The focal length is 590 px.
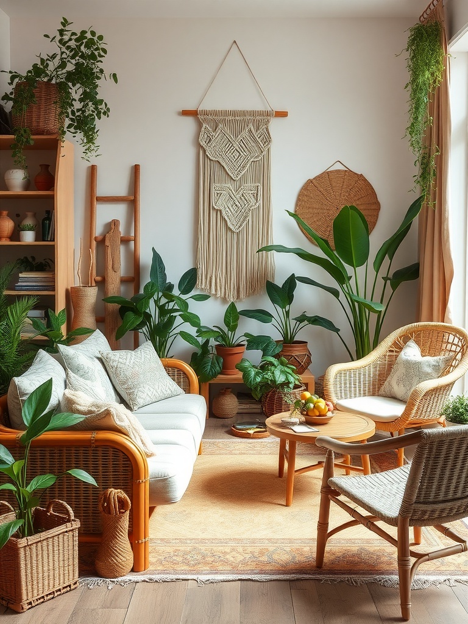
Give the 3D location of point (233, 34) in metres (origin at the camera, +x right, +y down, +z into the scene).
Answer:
(-0.01, -2.18, 4.63)

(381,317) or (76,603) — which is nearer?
(76,603)

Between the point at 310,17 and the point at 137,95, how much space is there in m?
1.49

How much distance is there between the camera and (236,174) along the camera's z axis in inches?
185

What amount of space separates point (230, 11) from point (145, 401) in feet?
9.98

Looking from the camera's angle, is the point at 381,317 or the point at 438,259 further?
the point at 381,317

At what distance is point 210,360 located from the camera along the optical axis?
440 cm

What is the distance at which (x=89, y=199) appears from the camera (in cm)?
475

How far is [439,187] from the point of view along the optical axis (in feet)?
13.4

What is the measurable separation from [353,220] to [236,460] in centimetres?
178

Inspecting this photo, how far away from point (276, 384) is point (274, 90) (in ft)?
7.63

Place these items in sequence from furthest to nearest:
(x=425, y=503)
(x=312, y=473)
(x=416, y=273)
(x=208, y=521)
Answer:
1. (x=416, y=273)
2. (x=312, y=473)
3. (x=208, y=521)
4. (x=425, y=503)

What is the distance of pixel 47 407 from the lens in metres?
2.42

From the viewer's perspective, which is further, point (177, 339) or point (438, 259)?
point (177, 339)

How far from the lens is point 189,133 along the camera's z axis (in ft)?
15.5

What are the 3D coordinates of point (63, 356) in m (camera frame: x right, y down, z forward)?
(-0.88, 0.23, 3.04)

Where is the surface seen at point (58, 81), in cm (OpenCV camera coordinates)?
(-130, -171, 436)

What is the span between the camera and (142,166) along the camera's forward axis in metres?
4.73

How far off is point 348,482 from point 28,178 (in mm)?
3483

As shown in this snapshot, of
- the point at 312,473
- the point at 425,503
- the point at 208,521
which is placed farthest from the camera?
the point at 312,473

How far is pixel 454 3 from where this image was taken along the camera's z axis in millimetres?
3955

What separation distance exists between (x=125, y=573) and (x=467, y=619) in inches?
49.7

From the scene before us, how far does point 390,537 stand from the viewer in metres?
2.08
